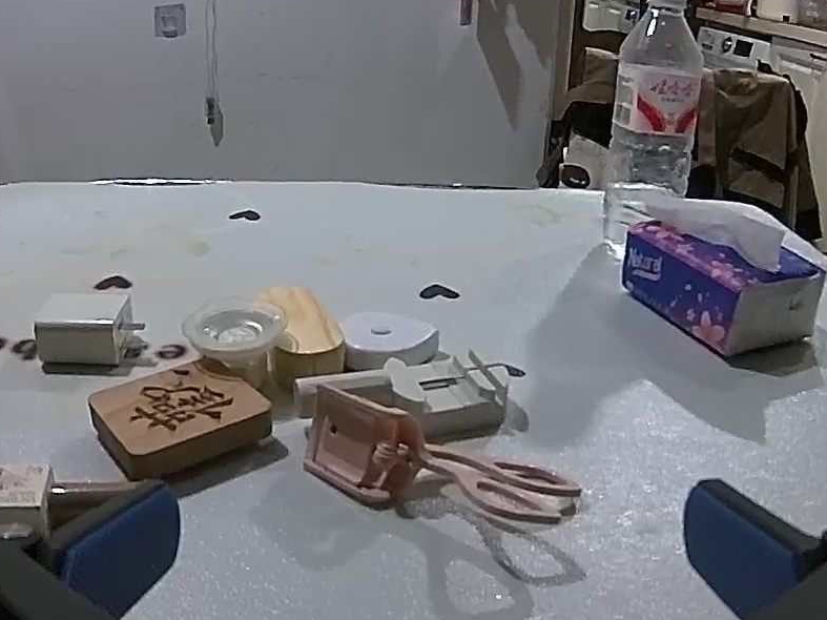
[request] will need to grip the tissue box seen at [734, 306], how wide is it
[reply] 66 mm
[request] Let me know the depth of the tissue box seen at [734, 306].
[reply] 459 mm
